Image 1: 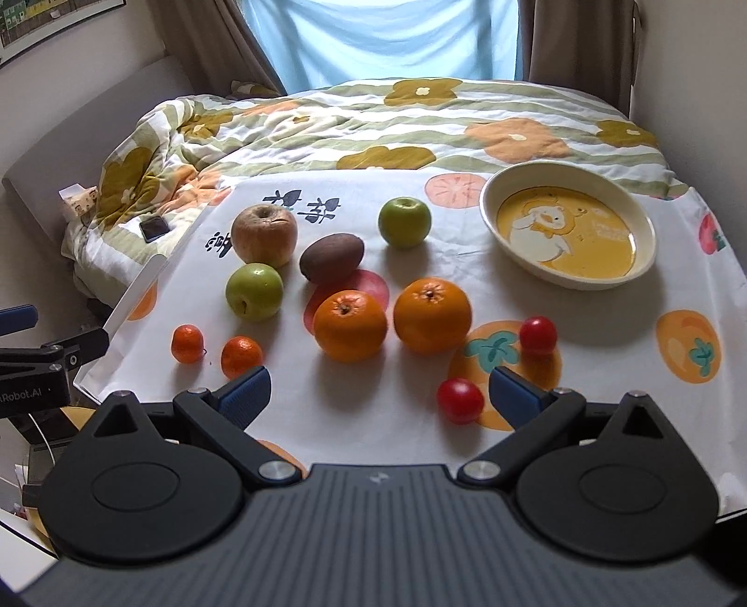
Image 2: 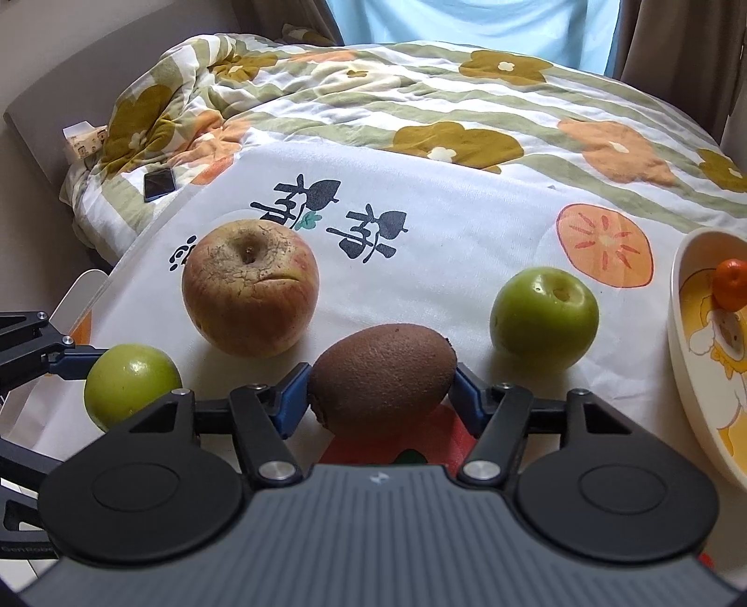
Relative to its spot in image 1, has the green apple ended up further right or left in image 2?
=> right
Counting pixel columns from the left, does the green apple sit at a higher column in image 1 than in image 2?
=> no
